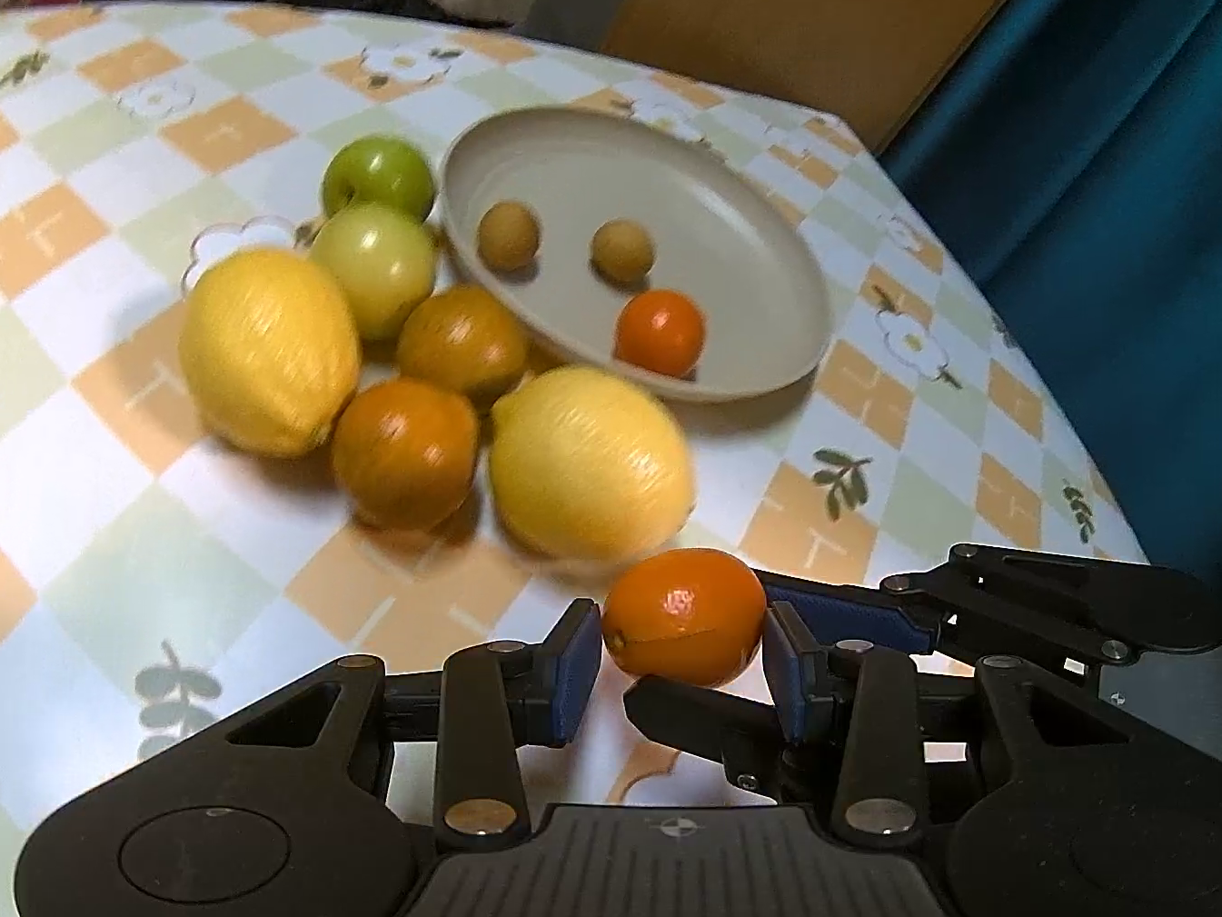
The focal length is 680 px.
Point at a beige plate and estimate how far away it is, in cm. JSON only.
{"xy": [587, 167], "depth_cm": 33.4}
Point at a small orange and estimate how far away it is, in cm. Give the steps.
Pixel: (658, 327)
Edges: (618, 317), (703, 342)
Size in pixels = √((703 − 618)² + (342 − 317)²) = 89 px
Actual size ≈ 3.4 cm
Distance from the camera = focal length × actual size ÷ size in pixels = 680 × 3.4 ÷ 89 = 26.0 cm
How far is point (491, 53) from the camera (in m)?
0.39
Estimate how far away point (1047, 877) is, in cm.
4.6
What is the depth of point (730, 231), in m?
0.36
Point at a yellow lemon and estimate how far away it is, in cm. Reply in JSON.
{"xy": [269, 340], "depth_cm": 15.5}
